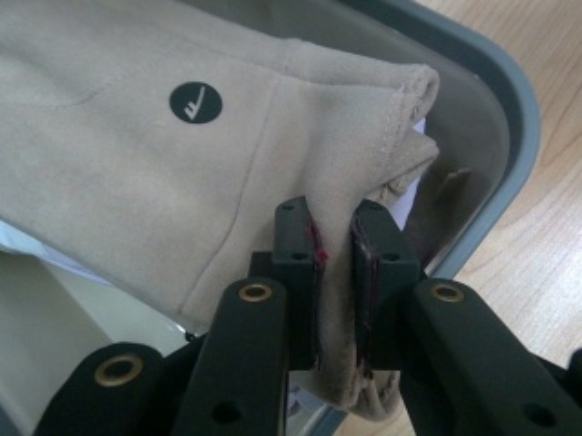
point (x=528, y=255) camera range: 18.4 cm
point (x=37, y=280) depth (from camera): 21.2 cm
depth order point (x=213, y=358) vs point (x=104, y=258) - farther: Point (x=104, y=258)
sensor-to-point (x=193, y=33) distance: 14.4 cm
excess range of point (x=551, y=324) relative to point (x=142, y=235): 6.0 cm
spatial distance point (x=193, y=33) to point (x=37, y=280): 15.9 cm
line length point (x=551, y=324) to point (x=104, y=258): 18.5 cm
